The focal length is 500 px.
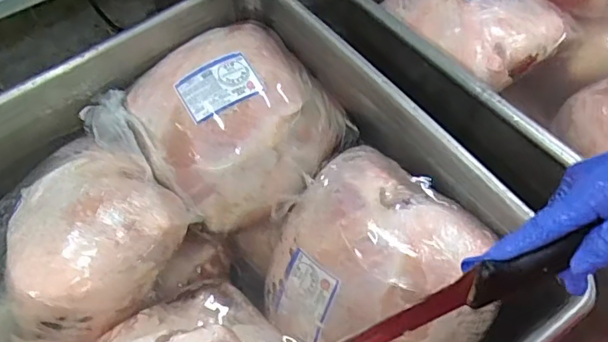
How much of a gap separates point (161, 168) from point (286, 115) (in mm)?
188

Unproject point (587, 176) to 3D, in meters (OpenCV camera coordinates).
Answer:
(0.180, 0.004, 0.320)

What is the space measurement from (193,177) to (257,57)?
0.194 m

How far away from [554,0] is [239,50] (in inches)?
22.79

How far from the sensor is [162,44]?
801mm

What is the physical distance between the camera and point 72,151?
70.9 cm

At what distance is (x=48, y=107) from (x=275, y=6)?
367 millimetres

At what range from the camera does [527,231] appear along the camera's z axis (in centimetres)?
34.1

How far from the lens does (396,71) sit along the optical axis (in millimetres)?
815

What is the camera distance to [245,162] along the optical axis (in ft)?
2.301

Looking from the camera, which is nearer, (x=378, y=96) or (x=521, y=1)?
(x=378, y=96)

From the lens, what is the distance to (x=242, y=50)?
72.6cm

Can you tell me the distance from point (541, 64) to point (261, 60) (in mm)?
469

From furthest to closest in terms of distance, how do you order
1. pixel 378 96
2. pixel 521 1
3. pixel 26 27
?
pixel 26 27 → pixel 521 1 → pixel 378 96

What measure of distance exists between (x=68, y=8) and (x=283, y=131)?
57.22 inches

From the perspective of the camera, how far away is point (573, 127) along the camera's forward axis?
0.734 metres

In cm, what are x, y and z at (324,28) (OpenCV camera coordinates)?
(3.0, -20.6, 72.8)

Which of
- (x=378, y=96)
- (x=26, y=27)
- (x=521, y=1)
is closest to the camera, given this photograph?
(x=378, y=96)

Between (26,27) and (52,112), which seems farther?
(26,27)

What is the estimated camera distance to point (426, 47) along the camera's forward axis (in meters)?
0.723

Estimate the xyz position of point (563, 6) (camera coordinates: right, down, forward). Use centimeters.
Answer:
(45.5, -28.8, 88.7)

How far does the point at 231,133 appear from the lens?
0.688m
